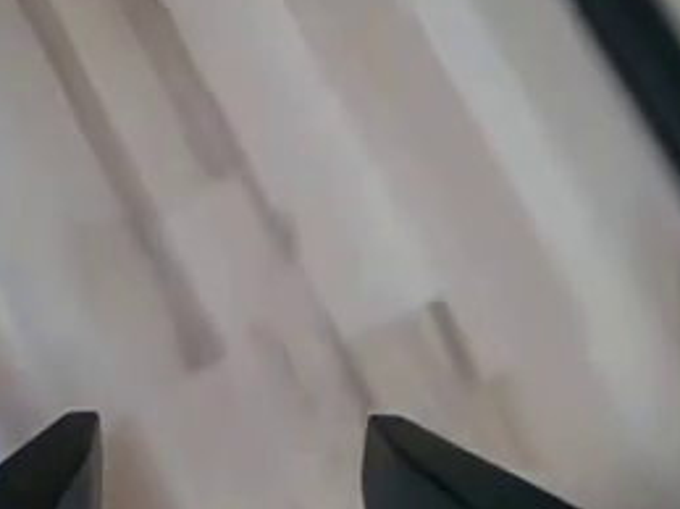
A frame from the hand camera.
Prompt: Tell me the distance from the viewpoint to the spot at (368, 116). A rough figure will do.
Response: about 36 cm

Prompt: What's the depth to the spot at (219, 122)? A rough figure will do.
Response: about 36 cm

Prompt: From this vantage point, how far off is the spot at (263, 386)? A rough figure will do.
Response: about 35 cm

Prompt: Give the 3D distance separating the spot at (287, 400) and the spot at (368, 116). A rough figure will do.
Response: about 12 cm

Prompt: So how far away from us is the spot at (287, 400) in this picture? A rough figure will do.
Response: about 35 cm

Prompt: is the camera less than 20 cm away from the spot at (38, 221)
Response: nope

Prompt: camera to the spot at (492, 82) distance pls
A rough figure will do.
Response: about 37 cm

